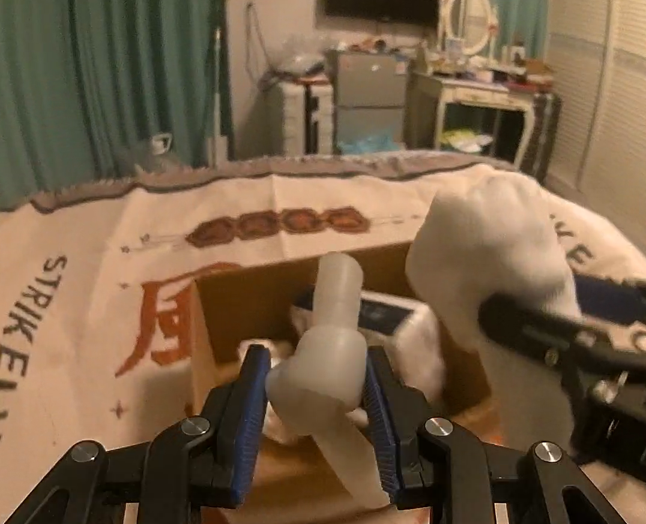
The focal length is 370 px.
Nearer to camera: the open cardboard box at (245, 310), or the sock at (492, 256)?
sock

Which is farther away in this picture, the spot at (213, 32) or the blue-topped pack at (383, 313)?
spot at (213, 32)

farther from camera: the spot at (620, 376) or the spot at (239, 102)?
spot at (239, 102)

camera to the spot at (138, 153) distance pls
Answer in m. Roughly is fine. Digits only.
1.82

